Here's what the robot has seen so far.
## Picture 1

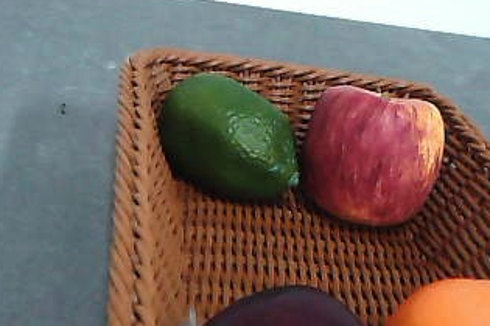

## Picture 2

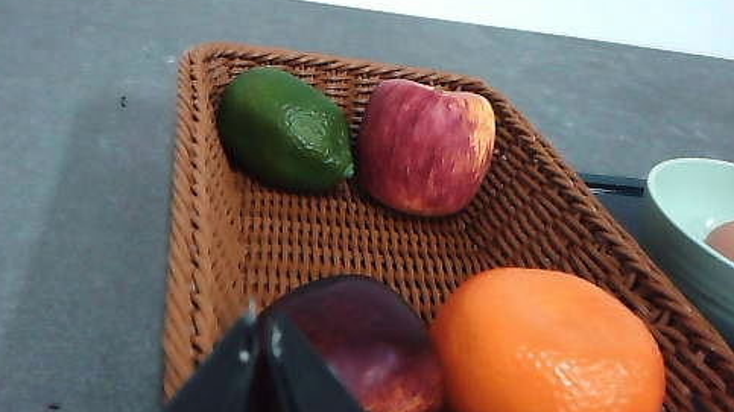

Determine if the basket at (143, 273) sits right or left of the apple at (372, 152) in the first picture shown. Left
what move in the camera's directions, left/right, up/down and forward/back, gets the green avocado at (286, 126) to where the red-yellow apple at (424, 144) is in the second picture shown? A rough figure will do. 68 mm right, 10 mm down and 11 mm back
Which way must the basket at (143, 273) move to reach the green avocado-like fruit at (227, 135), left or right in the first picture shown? Right
